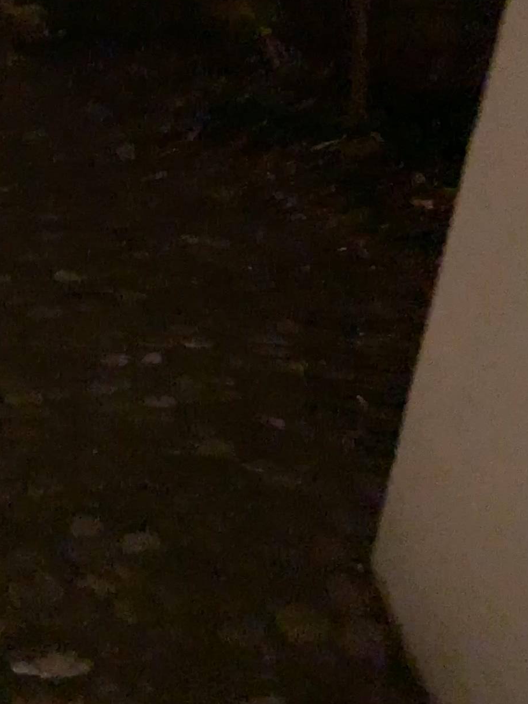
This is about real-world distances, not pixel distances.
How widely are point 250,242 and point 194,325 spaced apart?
0.65 m

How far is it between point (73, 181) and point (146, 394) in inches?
58.1

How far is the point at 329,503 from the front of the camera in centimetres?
198

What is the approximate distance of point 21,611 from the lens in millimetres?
1616

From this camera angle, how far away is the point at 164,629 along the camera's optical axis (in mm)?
1621

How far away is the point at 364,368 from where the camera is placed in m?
2.48

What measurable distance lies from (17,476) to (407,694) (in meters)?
0.88

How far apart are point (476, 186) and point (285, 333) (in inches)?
54.2

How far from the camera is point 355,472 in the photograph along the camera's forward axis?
208 cm

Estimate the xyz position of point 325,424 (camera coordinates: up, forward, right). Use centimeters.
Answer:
(-17, 223, 14)

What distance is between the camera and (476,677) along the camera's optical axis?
1353 millimetres

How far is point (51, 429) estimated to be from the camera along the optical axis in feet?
6.80

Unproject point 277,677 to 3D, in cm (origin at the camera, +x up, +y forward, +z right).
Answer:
(-53, 156, 2)

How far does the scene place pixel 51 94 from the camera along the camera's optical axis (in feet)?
14.5

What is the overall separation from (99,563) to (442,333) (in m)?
0.78

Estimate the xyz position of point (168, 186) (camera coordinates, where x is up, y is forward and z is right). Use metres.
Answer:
(0.64, 3.50, -0.36)

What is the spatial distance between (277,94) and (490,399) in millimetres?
3430

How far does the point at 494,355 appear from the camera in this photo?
125cm
